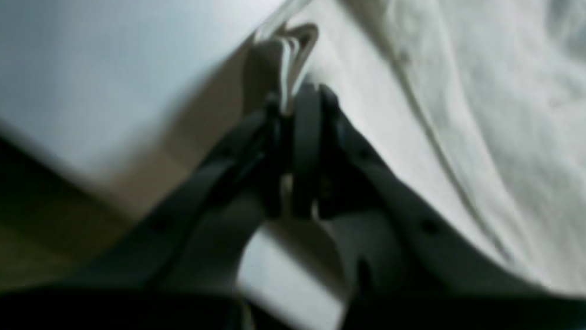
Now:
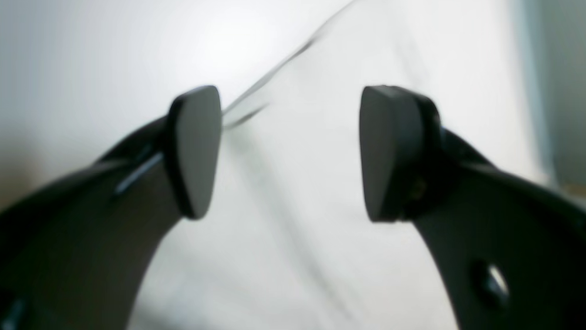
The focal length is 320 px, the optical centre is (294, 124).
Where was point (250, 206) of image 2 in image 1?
[432, 89]
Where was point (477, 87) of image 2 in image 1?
out of view
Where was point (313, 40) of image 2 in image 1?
out of view
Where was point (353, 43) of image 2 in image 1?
out of view
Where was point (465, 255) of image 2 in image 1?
on the gripper
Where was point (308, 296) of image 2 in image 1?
[490, 206]
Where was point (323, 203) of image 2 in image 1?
[517, 94]
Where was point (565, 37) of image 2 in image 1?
out of view
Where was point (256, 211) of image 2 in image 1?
[439, 96]
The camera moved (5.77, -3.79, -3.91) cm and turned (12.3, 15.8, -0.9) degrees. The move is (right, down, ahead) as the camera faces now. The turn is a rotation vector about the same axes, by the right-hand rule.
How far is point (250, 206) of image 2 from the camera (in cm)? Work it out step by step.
Match in image 1: (432, 89)
Lens distortion: small
Without the rotation = (432, 89) rotated by (-12.3, -15.8, 0.9) degrees = (336, 160)
Parallax in x = 336 - 250 = 86 px
Pixels from centre = 336 - 294 = 42 px
Depth = (focal length * move right - pixels from centre * move ahead) / parallax = (320 * 5.77 - 42 * (-3.91)) / 86 = (1846.4 - (-164.22)) / 86 = 2010.62 / 86 = 23.4 cm
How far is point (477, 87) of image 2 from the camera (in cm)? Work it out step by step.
Match in image 1: out of view, so can't triangulate
Estimated depth ~ 44.8 cm
